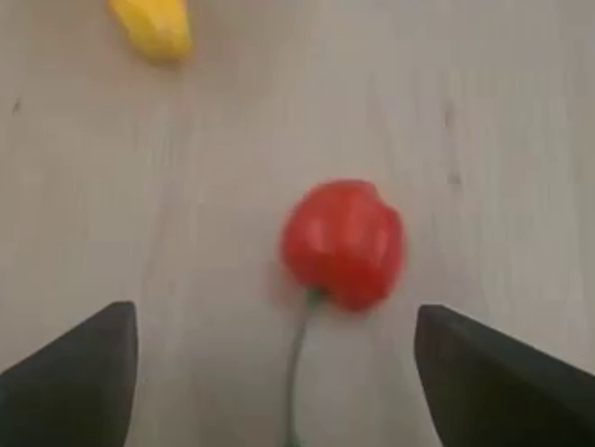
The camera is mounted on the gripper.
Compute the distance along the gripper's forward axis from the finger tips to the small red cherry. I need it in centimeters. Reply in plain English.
The forward offset of the small red cherry from the gripper's fingertips along the approach axis is 1.2 cm.

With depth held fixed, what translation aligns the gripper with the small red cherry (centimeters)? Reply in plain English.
You point straight at the small red cherry after moving 1.4 cm right and 1.6 cm up.

